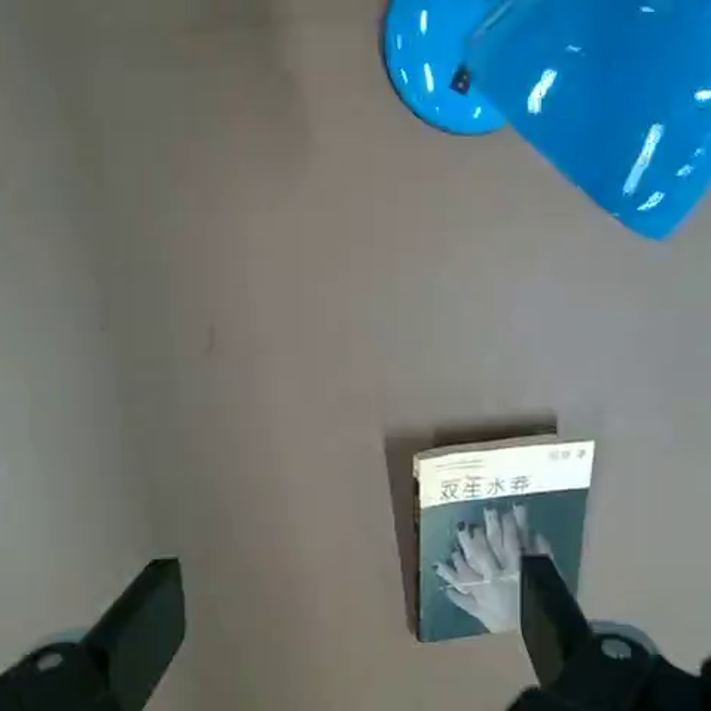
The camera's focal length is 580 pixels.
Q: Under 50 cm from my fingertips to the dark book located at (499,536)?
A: Yes.
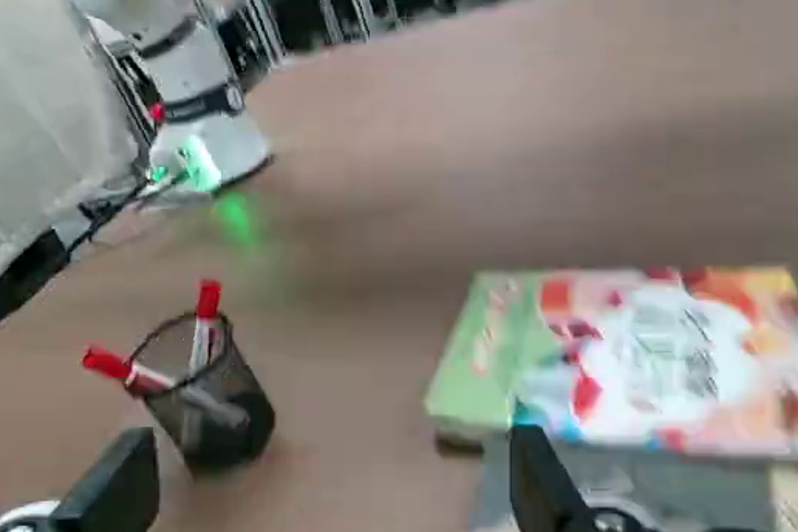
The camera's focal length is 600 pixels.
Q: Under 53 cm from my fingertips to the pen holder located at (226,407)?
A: Yes.
